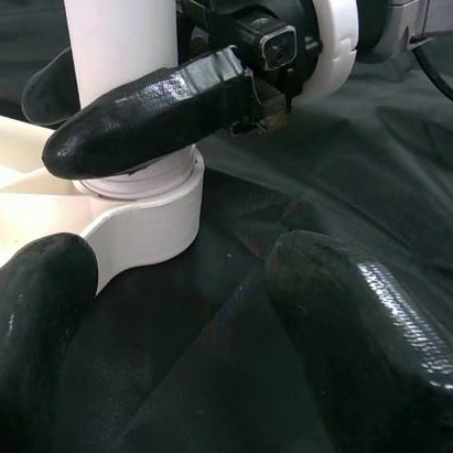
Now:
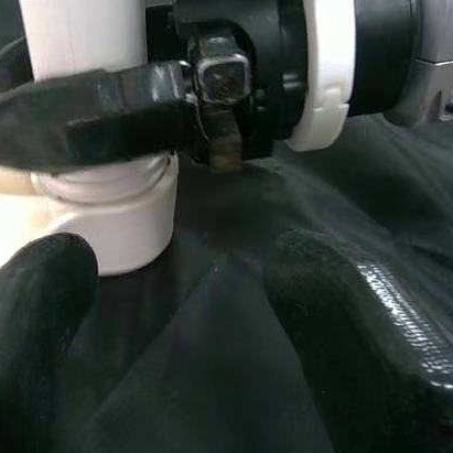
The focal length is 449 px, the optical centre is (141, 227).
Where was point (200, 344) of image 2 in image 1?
[221, 329]
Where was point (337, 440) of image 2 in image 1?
on the gripper
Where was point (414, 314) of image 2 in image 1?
on the gripper
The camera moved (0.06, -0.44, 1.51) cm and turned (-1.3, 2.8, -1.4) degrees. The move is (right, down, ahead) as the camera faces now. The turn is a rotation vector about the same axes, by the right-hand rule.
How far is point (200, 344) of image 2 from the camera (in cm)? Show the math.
In image 1: (221, 329)
Lens distortion: small
Corrected for the turn = (221, 329) rotated by (1.3, -2.8, 1.4) degrees = (196, 319)
Parallax in y = 319 - 344 = -25 px
Pixels from centre = 319 - 227 = 92 px
Depth = (focal length × move down - pixels from centre × move ahead) / parallax = (449 × (-0.44) - 92 × 1.51) / (-25) = (-197.56 - 138.92) / (-25) = -336.48 / (-25) = 13.5 cm
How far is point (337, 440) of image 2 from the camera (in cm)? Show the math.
In image 1: it moves with the camera, so can't triangulate
Depth ≈ 7.3 cm
